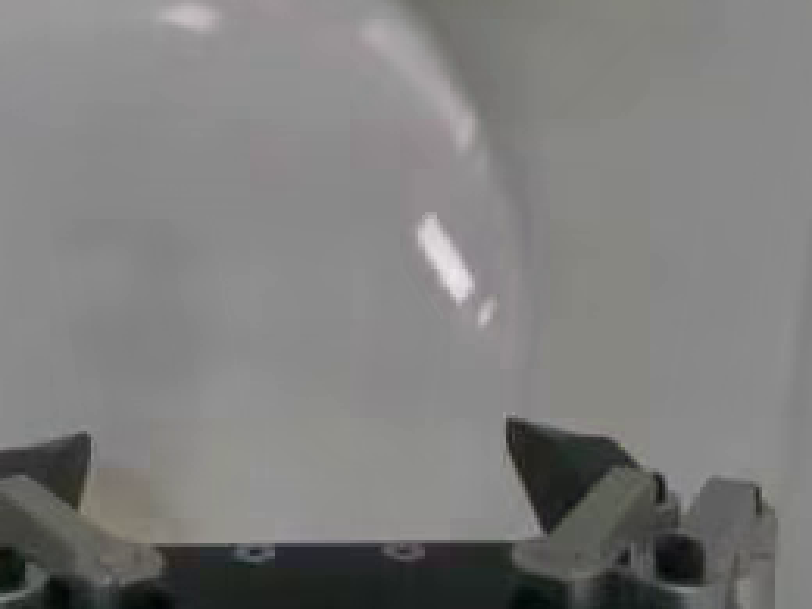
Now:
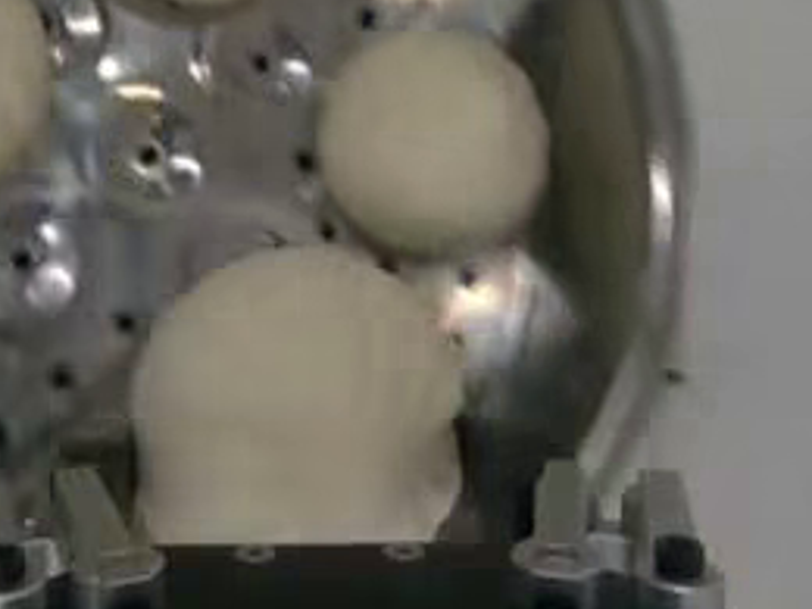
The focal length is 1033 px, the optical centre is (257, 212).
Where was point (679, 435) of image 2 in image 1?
out of view
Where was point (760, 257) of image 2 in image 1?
out of view
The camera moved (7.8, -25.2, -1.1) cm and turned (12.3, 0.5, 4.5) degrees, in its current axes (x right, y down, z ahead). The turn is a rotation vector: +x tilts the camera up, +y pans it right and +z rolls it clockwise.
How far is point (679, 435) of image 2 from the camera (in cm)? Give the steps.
Same point in image 1: out of view, so can't triangulate
Depth by eye ≈ 54.0 cm
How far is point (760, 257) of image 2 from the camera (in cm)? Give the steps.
Same point in image 1: out of view, so can't triangulate
Depth by eye ≈ 58.3 cm
